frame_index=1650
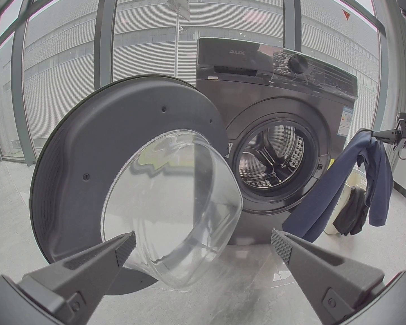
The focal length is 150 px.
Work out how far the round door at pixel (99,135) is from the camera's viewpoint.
12.9 centimeters

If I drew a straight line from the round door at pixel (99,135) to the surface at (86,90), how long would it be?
129.2 centimeters

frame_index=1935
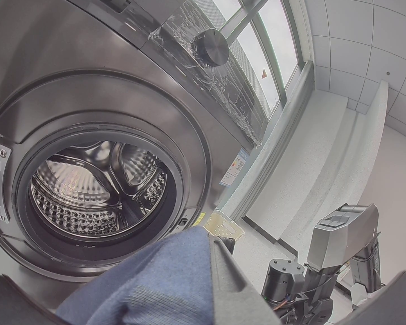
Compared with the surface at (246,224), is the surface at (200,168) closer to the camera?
Yes

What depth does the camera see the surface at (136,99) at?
17.7 centimeters

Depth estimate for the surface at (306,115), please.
223.8 centimeters

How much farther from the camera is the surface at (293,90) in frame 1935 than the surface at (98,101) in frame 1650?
171.8 centimeters

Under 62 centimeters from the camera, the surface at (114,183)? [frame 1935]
Yes

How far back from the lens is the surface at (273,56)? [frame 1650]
32.7 centimeters

